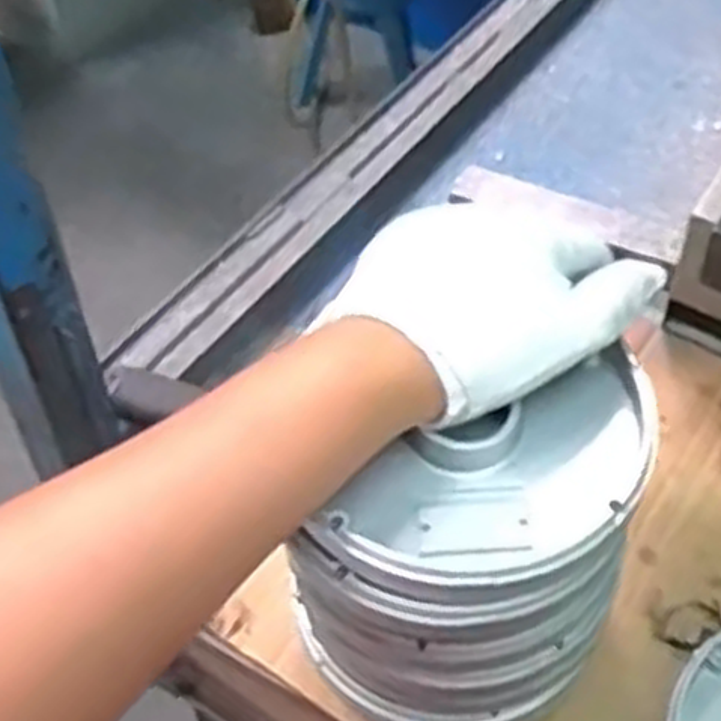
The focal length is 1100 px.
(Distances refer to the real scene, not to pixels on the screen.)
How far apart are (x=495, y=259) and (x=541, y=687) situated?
0.178 meters

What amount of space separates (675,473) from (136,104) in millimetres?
1885

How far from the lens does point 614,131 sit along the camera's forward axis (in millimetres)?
1017

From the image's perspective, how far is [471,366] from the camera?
1.260 ft

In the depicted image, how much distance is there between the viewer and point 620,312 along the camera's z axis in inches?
16.07

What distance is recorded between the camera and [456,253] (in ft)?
1.372

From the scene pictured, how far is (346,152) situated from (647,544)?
471mm

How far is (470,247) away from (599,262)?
0.052m

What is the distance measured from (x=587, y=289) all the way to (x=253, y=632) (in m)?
0.251

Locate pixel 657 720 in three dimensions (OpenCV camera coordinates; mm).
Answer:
(138, 166, 507)

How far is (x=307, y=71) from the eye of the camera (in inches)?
78.99

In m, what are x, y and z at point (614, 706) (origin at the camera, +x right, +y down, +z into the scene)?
(0.120, 0.161, 0.514)

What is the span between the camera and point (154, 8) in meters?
2.216

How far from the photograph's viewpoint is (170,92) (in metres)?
2.284

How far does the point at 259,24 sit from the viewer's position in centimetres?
221.6

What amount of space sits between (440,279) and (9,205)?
0.241 meters

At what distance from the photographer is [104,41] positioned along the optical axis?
2.207 meters

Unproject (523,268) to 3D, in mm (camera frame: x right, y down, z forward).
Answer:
(62, -35, 411)
